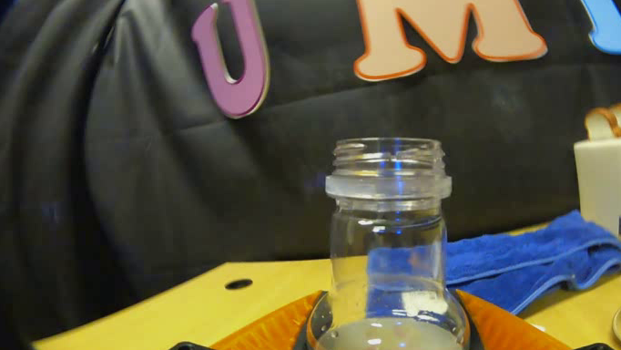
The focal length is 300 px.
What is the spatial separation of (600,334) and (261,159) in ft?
2.062

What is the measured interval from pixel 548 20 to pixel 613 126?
28.8 centimetres

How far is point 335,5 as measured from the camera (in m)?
0.479

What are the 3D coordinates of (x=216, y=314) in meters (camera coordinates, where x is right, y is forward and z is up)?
(-0.167, 0.405, -0.248)

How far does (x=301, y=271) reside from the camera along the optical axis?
54.7 centimetres

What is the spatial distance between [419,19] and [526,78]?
0.235 meters

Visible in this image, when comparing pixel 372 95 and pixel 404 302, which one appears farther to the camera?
pixel 372 95

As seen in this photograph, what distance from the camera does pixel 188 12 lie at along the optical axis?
623 millimetres

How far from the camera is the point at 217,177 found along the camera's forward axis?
648 millimetres

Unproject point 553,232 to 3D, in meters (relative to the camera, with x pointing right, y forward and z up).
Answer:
(0.306, 0.273, -0.091)

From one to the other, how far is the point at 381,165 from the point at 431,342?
0.232 feet

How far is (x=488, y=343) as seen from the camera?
7.3 centimetres

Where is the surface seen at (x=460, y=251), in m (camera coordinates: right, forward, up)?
(0.205, 0.358, -0.125)

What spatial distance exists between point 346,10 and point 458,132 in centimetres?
34.1

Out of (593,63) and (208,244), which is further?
(208,244)

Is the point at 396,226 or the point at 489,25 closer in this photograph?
the point at 396,226

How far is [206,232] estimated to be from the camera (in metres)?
0.679

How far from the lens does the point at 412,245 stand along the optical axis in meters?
0.085

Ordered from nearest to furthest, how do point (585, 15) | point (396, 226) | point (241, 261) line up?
point (396, 226) → point (585, 15) → point (241, 261)

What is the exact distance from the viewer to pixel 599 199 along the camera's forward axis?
272 millimetres

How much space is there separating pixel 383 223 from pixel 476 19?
20.69 inches

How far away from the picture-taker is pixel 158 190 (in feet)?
2.245

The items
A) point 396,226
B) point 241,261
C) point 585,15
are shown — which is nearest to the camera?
point 396,226
